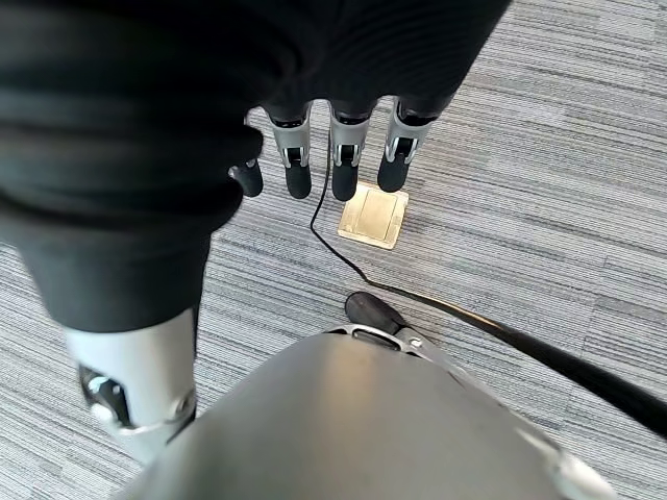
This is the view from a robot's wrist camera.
Question: If I'm looking through this camera, how far away is the point at (616,101) in cm?
Answer: 54.3 cm

Question: Give the depth of the point at (314,236) relative to the camera. Give it in cm.
Answer: 57.4 cm

Question: i need the depth for the point at (493,477)
Give it in cm.
Answer: 8.9 cm

Question: Quick one: depth of the point at (500,303) in cm?
Answer: 53.9 cm

